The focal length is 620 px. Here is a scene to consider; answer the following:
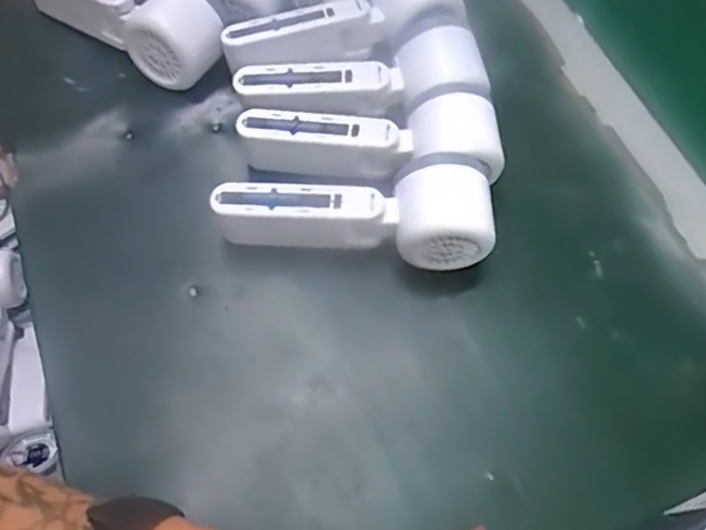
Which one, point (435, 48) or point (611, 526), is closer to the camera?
point (611, 526)

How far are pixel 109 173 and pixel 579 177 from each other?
31.0 cm

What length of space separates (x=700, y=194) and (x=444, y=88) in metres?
0.190

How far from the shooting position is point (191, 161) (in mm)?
408

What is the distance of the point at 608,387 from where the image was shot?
36.5 centimetres

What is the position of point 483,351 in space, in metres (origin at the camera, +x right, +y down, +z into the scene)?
(0.079, 0.052, 0.371)

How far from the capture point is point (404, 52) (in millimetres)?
408

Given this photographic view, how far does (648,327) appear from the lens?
1.240ft

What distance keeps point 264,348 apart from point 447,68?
21.9 centimetres

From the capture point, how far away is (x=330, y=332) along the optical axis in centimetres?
37.3

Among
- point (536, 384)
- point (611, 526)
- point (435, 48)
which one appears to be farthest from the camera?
point (435, 48)

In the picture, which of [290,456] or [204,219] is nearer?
[290,456]

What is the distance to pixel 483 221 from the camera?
359 millimetres

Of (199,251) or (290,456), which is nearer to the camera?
(290,456)

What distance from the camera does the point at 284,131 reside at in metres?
0.391

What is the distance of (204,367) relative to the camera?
362 millimetres

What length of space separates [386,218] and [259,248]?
84 mm

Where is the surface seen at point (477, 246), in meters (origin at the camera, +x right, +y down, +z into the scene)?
(0.073, -0.011, 0.363)

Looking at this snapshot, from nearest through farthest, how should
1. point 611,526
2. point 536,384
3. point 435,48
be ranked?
point 611,526, point 536,384, point 435,48

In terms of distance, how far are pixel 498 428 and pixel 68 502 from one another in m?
0.224

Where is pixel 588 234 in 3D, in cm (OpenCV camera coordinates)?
(15.4, -2.0, 40.4)

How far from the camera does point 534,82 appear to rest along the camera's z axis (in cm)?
45.2

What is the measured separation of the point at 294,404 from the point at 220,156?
0.171m
